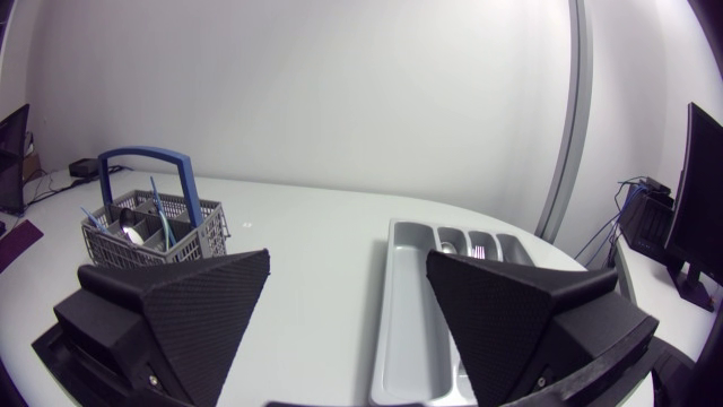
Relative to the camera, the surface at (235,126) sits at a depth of 73.8 cm.
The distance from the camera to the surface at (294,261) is 43.4 cm.
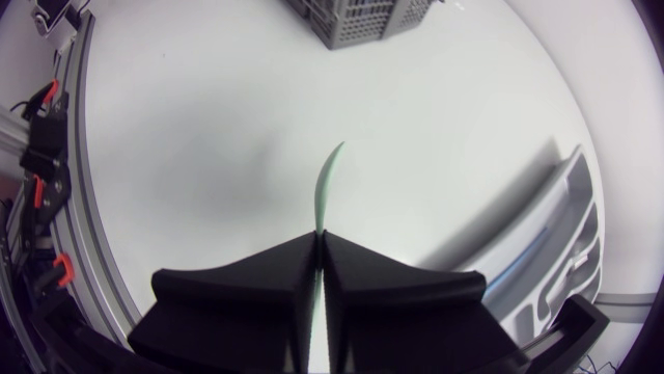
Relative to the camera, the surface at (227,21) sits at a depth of 23.3 cm.
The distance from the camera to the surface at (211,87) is 21.2 cm.
